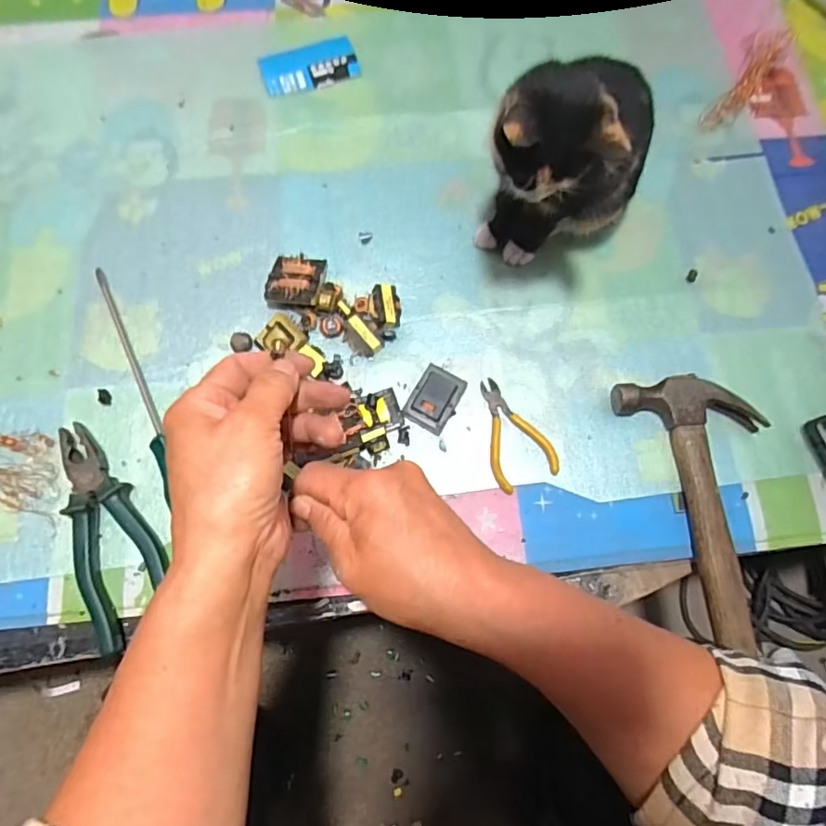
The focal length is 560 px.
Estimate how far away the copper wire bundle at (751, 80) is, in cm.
62.0
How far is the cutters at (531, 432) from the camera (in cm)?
51.0
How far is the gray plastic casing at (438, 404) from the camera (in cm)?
51.6
